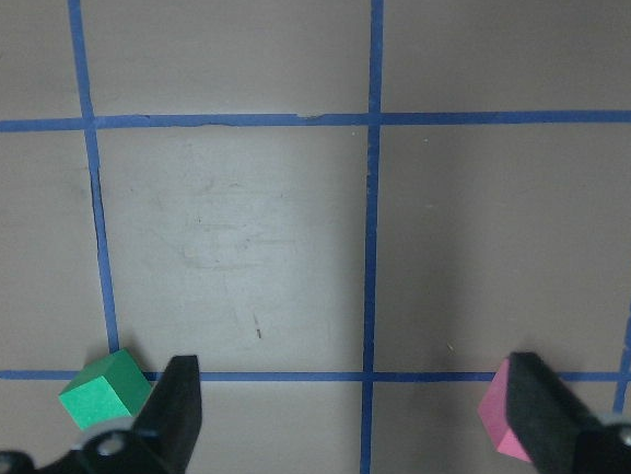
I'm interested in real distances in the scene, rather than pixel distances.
distance from point x=456, y=12 to point x=335, y=305? A rough figure will do. Answer: about 0.26 m
Not the pixel distance, the real one: how far is point x=476, y=73 from point x=85, y=114? A rough figure will do. Answer: about 0.32 m
How far apart, point to point, are point x=595, y=290 and point x=362, y=295? A rough figure will do. Answer: about 0.21 m
distance from camera to point x=85, y=114? A rough figure will do. Answer: about 0.43 m
Is the distance from the camera to point x=456, y=12 greater than the distance to point x=335, y=305? (yes/no) Answer: no
